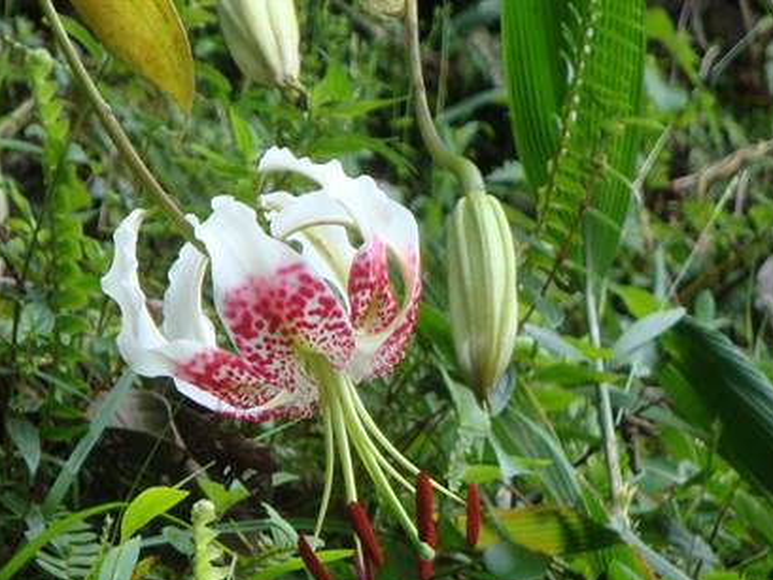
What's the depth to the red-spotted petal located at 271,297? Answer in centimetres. approx. 83.1 cm
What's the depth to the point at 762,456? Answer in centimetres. approx. 105.2 cm
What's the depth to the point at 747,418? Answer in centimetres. approx. 105.3 cm
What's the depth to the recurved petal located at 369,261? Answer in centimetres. approx. 85.3 cm
